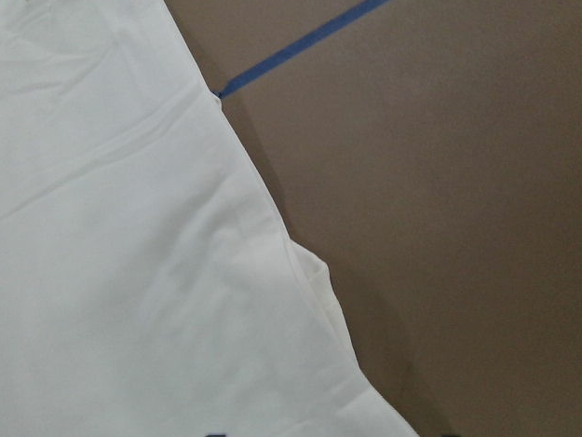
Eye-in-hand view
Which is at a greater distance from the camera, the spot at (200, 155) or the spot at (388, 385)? spot at (200, 155)
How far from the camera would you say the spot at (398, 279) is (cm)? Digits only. 25.7
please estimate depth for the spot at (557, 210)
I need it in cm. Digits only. 23.9
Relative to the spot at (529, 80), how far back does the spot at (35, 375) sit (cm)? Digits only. 6.0
